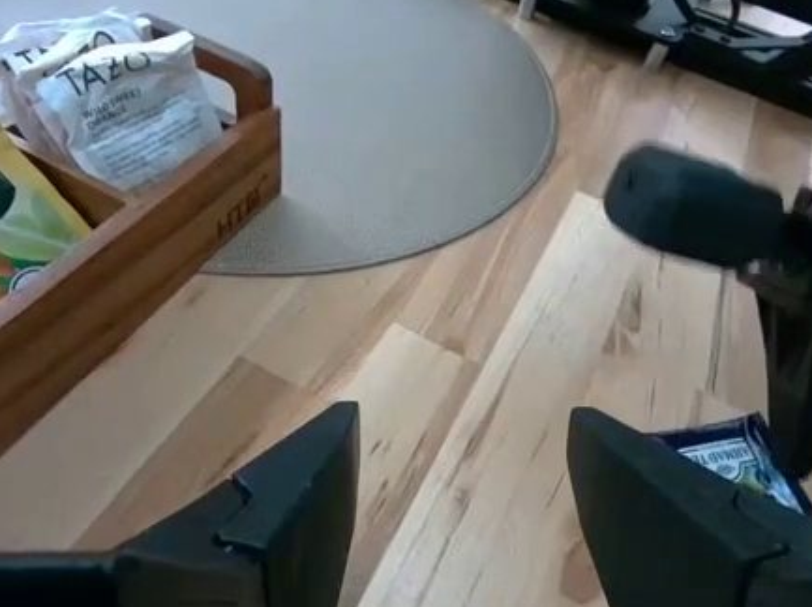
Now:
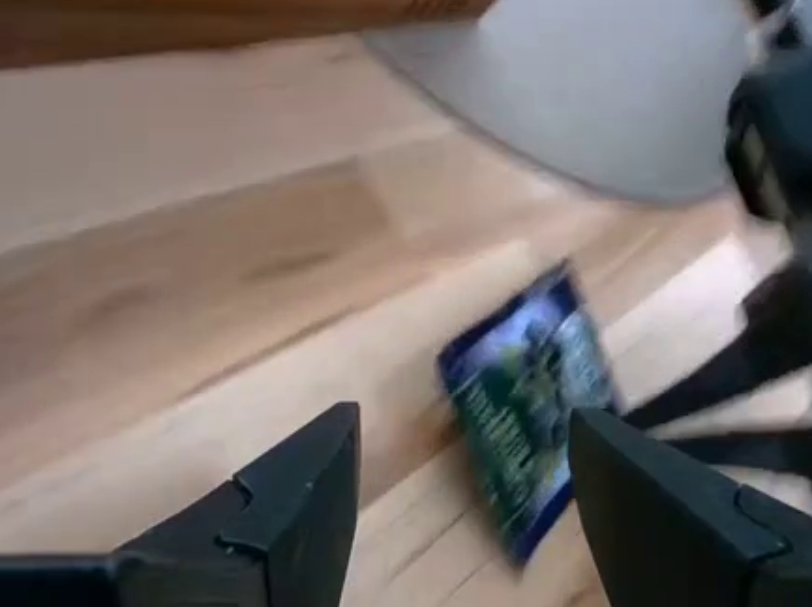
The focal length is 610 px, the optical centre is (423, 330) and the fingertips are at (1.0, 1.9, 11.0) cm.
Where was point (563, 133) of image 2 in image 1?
[395, 222]
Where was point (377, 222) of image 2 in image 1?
[278, 387]
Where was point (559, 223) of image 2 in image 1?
[420, 286]
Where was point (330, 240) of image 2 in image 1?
[251, 425]
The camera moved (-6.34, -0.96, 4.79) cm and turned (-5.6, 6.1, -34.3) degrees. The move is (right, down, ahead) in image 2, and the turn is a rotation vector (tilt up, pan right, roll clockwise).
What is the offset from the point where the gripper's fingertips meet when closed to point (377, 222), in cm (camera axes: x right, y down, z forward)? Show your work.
Same point in image 1: (278, 387)
Lens distortion: small
With the camera's turn undone = (278, 387) rotated by (5.6, -6.1, 34.3) degrees = (221, 217)
Parallax in x = 221 - 377 = -156 px
Pixels from centre = 221 - 423 = -202 px
Depth = (focal length · move right - pixels from centre · move ahead) / parallax = (610 · (-6.34) - (-202) · 4.79) / (-156) = (-3867.4 - (-967.58)) / (-156) = -2899.82 / (-156) = 18.6 cm
Right of the camera = (x - centre x) · depth / focal length = (377 - 423) · 18.6 / 610 = -1.4 cm
Down from the camera = (y - centre y) · depth / focal length = (222 - 330) · 18.6 / 610 = -3.3 cm
Offset = (right, down, depth) - fingertips = (-1.4, -3.3, 18.6) - (1.0, 1.9, 11.0) = (-2.4, -5.2, 7.6) cm
Would the fingertips close on that exact spot? no
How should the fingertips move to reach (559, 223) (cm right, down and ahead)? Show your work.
Same point in image 1: (420, 286)
Lens distortion: small
With the camera's turn undone = (420, 286) rotated by (5.6, -6.1, 34.3) degrees = (402, 216)
Parallax in x = 402 - 559 = -157 px
Pixels from centre = 402 - 423 = -21 px
Depth = (focal length · move right - pixels from centre · move ahead) / parallax = (610 · (-6.34) - (-21) · 4.79) / (-157) = (-3867.4 - (-100.59)) / (-157) = -3766.81 / (-157) = 24.0 cm
Right of the camera = (x - centre x) · depth / focal length = (559 - 423) · 24.0 / 610 = 5.4 cm
Down from the camera = (y - centre y) · depth / focal length = (223 - 330) · 24.0 / 610 = -4.2 cm
Offset = (right, down, depth) - fingertips = (5.4, -4.2, 24.0) - (1.0, 1.9, 11.0) = (4.4, -6.1, 13.0) cm
Would the fingertips close on that exact spot? no
